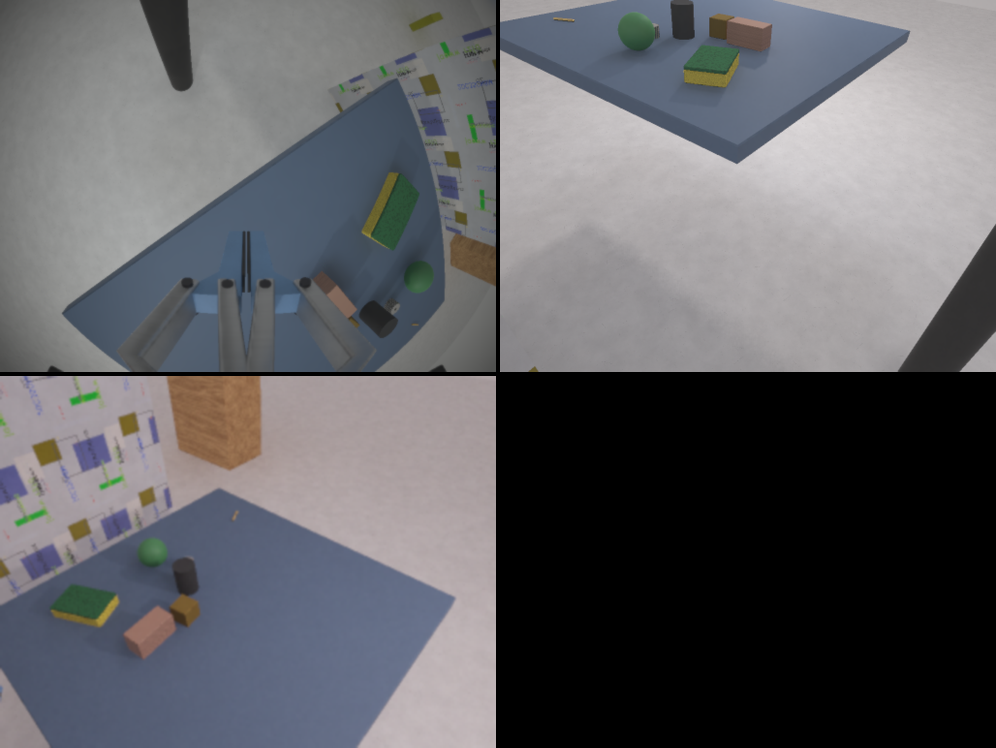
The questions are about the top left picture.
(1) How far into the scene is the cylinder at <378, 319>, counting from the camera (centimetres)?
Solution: 29.9
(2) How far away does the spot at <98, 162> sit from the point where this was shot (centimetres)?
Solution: 76.7
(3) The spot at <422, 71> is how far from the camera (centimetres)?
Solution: 44.5
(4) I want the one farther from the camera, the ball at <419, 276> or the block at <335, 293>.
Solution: ball
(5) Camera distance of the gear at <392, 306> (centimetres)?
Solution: 34.2
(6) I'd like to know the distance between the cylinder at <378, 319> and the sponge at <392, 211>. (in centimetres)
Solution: 19.9
